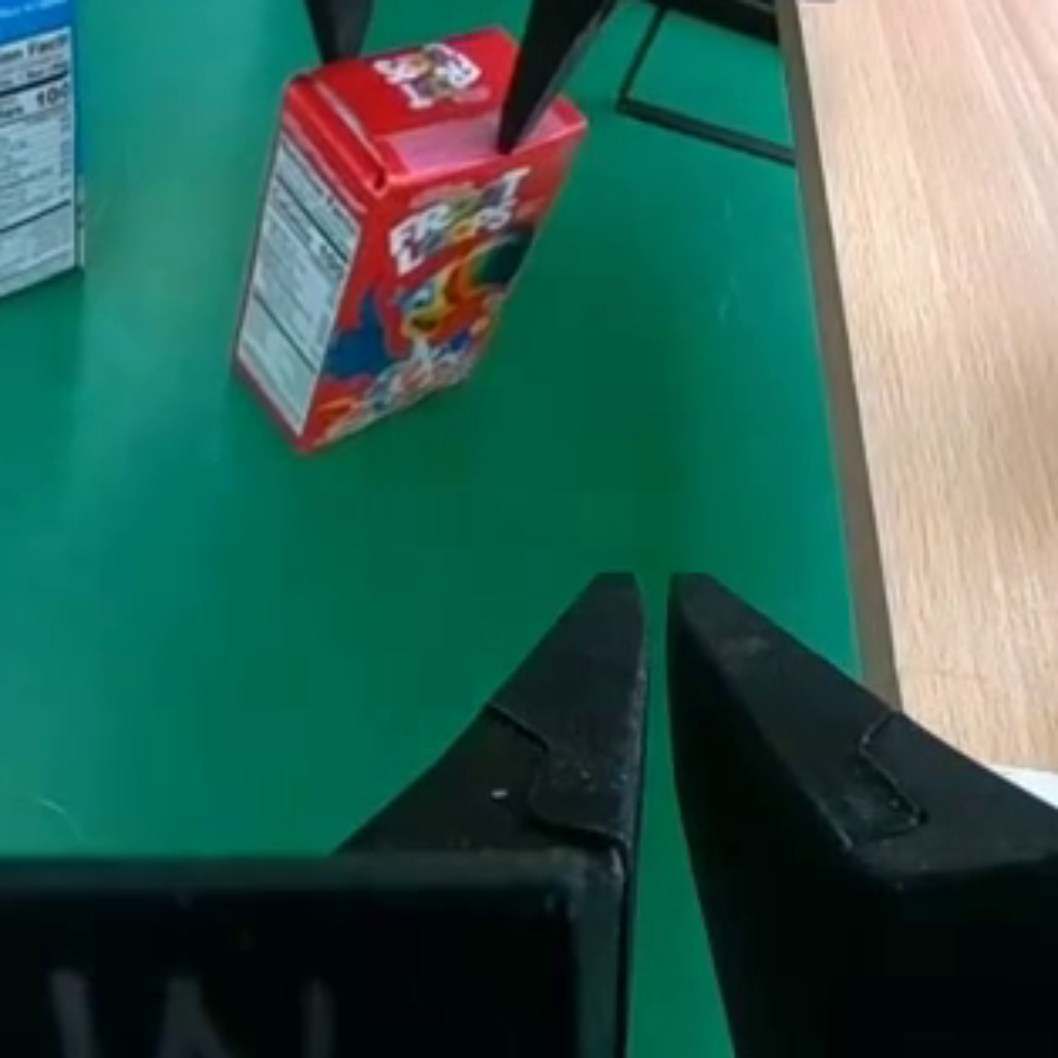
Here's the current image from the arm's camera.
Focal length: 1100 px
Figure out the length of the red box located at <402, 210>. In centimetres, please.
About 12.9 cm.
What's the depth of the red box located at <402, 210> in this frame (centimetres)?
About 27.3 cm.
